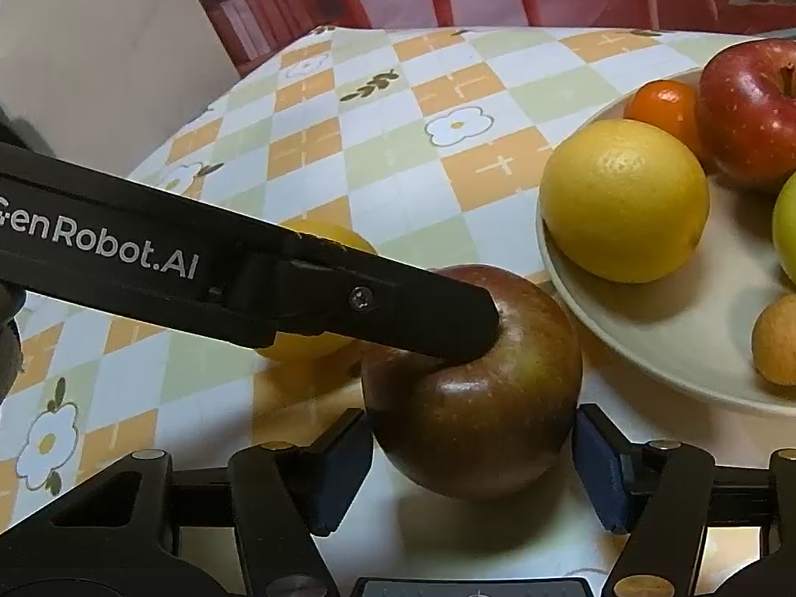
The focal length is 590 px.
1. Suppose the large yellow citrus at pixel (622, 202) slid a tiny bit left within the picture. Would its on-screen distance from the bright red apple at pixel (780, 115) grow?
yes
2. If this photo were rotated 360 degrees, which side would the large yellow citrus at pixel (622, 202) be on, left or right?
right
